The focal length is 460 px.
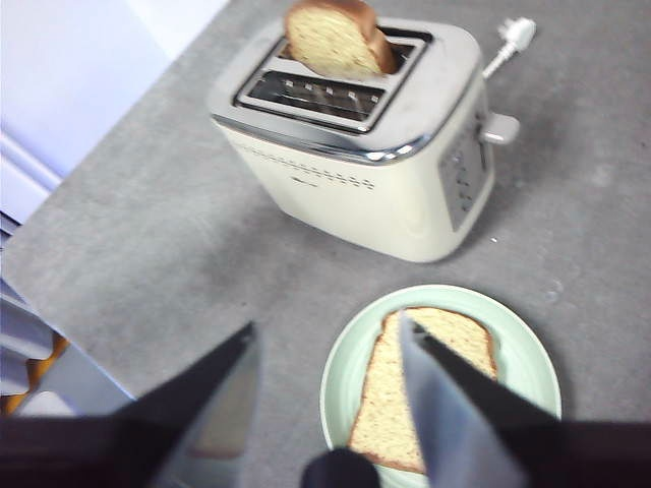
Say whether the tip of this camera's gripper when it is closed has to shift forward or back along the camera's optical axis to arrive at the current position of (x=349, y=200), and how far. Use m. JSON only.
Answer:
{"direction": "forward", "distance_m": 0.284}

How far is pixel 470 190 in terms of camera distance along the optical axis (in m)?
0.43

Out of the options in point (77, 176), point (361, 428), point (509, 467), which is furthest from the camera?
point (77, 176)

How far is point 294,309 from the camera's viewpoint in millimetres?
512

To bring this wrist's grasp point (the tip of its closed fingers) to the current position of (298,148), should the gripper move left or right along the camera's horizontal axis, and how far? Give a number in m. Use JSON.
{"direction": "left", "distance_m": 0.030}

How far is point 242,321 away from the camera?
20.76 inches

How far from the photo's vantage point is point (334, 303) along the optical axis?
0.50 metres

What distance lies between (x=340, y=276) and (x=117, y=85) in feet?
4.36

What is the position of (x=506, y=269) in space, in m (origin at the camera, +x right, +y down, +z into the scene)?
(0.170, 0.027, 0.453)

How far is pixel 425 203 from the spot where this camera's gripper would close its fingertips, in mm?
271

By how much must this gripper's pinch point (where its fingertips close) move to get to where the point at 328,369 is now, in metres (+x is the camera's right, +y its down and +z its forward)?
(-0.005, 0.098, 0.314)

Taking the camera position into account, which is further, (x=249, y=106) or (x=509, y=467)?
(x=249, y=106)

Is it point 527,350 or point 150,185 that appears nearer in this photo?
point 527,350

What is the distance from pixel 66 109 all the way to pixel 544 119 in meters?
1.39

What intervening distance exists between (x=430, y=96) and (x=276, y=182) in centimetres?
19.8

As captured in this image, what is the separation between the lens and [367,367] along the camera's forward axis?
44.3 cm

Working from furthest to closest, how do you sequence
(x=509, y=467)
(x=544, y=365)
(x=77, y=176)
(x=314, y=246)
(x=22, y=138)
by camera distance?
(x=22, y=138)
(x=77, y=176)
(x=314, y=246)
(x=544, y=365)
(x=509, y=467)

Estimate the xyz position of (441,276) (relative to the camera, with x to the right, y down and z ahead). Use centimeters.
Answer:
(11.1, 3.4, 47.2)

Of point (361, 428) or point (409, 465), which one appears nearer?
point (409, 465)

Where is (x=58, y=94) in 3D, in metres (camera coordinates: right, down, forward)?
(-0.816, -0.442, 1.366)

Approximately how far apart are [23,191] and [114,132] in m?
0.74

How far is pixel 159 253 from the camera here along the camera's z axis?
634 mm

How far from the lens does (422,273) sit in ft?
1.58

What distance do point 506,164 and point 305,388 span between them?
0.33m

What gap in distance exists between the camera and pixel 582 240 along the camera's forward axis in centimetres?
44.1

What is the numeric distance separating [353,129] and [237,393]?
0.946ft

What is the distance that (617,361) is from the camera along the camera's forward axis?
0.38 m
